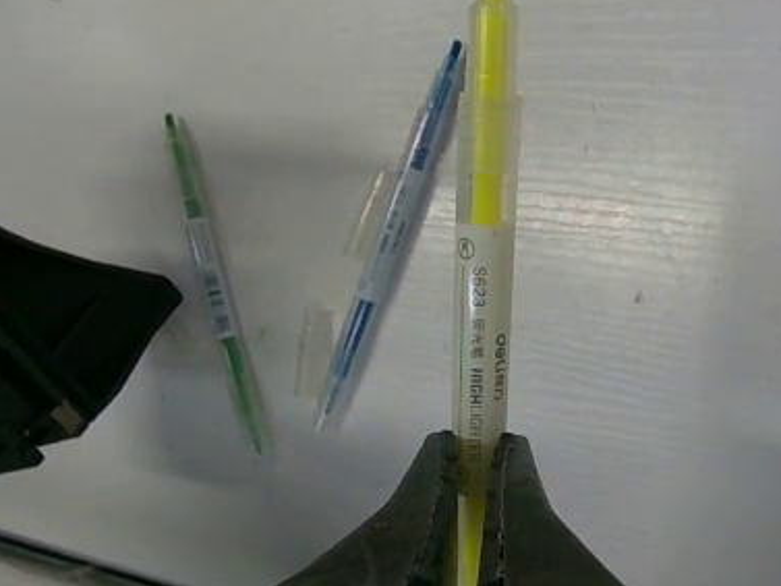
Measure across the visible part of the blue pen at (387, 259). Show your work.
Real size ~ 14.0 cm
Opposite edges: (331, 422), (462, 46)
Apparent size = sqrt((462 - 331)**2 + (422 - 46)**2) = 398 px
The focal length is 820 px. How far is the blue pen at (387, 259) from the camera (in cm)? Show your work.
Depth = focal length * real size / apparent size = 820 * 14.0 / 398 = 28.8 cm
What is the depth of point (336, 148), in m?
0.293
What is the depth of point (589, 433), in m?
0.263
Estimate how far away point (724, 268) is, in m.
0.244
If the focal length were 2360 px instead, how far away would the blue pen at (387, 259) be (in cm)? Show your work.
Depth = focal length * real size / apparent size = 2360 * 14.0 / 398 = 83.0 cm
